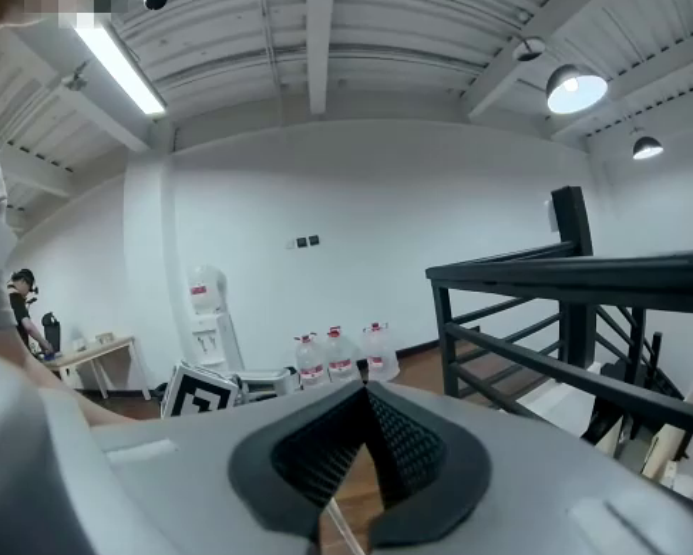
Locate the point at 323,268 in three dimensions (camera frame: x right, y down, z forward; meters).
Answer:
(-0.224, -0.090, 2.101)

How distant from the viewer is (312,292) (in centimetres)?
210.0

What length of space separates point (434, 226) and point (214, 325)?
92.98 inches

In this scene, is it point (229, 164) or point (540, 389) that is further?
point (229, 164)

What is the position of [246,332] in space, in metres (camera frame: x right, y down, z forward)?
(-1.001, 0.546, 2.051)

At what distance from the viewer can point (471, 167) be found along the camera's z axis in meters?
2.18

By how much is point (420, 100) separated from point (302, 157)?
1611 millimetres

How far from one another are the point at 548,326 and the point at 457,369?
2.96m

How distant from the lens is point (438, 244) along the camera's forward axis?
218.2 centimetres

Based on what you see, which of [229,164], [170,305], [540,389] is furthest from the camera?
[229,164]

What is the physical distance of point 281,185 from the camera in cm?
203.0

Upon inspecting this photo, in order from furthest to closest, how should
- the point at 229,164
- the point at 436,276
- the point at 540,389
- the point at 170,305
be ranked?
the point at 229,164 > the point at 170,305 > the point at 540,389 > the point at 436,276

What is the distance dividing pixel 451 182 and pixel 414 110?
0.98m

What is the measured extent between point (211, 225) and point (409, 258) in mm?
2049

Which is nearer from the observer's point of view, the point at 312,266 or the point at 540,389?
the point at 540,389

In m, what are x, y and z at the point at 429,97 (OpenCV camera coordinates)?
(0.970, -2.237, 2.062)

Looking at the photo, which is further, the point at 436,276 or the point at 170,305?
the point at 170,305

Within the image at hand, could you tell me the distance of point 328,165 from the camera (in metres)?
2.06

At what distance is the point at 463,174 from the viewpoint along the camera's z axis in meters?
2.18

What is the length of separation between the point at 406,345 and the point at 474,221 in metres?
1.64

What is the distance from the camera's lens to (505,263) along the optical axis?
436 millimetres

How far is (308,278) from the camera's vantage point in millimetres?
2091

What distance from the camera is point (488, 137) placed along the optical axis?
2.19 metres
